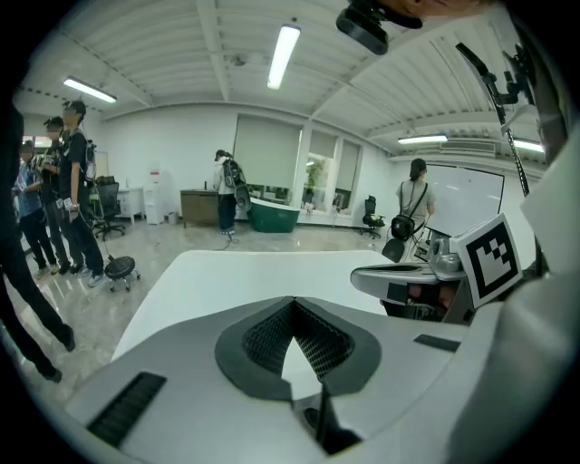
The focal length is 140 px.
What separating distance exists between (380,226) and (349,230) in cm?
91.3

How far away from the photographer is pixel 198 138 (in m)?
2.354

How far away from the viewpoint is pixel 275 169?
10.375 feet

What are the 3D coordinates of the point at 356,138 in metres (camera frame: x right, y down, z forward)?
(1.845, -2.594, 3.257)

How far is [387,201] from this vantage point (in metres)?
4.188

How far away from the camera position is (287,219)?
284.1cm

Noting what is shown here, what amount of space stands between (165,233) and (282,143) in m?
3.136

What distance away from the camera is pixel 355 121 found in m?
2.730

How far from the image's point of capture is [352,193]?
3.904 m

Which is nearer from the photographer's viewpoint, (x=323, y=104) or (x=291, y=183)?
(x=323, y=104)

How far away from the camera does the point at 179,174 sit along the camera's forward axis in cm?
246.6

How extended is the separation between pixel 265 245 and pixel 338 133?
3.383m

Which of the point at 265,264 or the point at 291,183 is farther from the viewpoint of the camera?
the point at 291,183

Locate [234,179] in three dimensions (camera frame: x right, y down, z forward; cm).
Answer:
(-89.7, -78.3, 200.0)

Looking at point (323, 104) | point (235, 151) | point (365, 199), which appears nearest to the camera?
point (323, 104)

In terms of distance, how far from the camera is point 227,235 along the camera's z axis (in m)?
2.366

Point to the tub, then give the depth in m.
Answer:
(273,217), 2.722 m

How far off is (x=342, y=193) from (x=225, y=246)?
3.388 m
